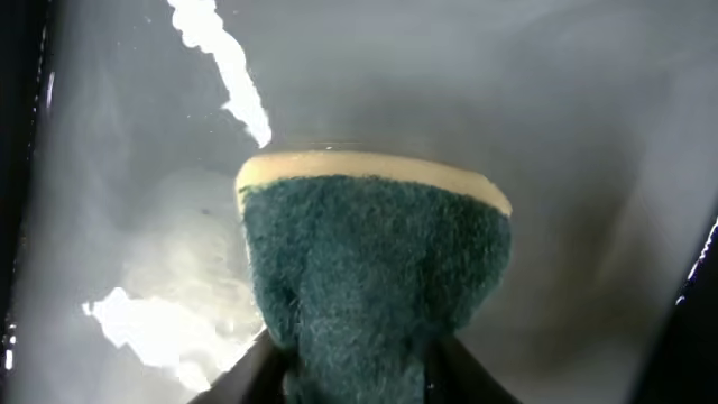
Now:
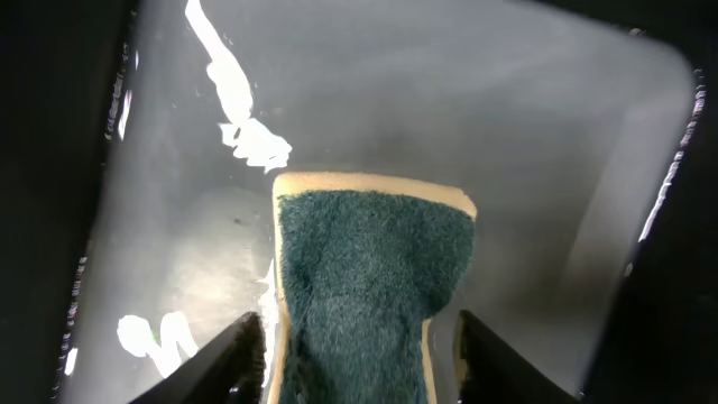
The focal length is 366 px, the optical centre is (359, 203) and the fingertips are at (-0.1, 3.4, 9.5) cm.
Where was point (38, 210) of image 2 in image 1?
out of view
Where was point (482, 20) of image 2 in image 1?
out of view
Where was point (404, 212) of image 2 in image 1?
[416, 207]
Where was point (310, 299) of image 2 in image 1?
[297, 315]
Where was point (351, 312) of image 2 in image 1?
[343, 340]
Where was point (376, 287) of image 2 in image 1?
[377, 307]
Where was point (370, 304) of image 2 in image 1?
[369, 330]
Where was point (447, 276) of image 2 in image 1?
[470, 294]
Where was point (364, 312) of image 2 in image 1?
[360, 340]
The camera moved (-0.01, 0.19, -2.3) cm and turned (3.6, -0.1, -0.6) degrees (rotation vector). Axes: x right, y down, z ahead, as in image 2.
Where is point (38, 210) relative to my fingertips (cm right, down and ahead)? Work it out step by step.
Same point in image 1: out of view, so can't triangulate
Depth ≈ 9.5 cm
Right of the camera ≈ -8.5 cm
Down from the camera ≈ 0.2 cm
From the fingertips = (right, down, depth) - fingertips = (-8.5, 0.2, 9.5) - (-0.1, 3.4, 9.5) = (-8.4, -3.2, 0.0) cm
Between the fingers? no
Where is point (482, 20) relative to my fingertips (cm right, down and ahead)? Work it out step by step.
Same point in image 1: out of view, so can't triangulate
Depth ≈ 10.6 cm
Right of the camera = (x - centre x) · depth / focal length = (482 - 359) · 10.6 / 366 = 3.6 cm
Down from the camera = (y - centre y) · depth / focal length = (20 - 203) · 10.6 / 366 = -5.3 cm
From the fingertips = (right, down, depth) - fingertips = (3.6, -5.3, 10.6) - (-0.1, 3.4, 9.5) = (3.7, -8.7, 1.1) cm
Between the fingers? no
